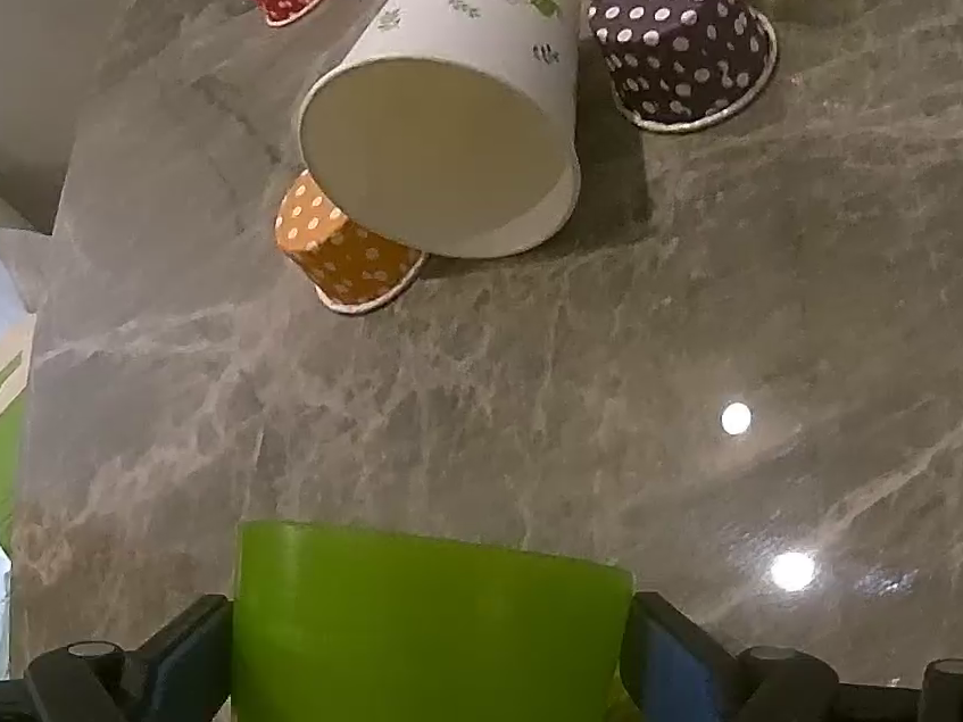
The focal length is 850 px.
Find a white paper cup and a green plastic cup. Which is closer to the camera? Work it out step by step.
White paper cup: pixel (437, 135), depth ≈ 19.4 cm
Green plastic cup: pixel (417, 690), depth ≈ 10.7 cm
Compare the depths: 10.7 < 19.4
Closer to the camera: green plastic cup
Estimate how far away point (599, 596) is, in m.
0.116
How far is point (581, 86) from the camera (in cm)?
23.5
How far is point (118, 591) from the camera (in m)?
0.276
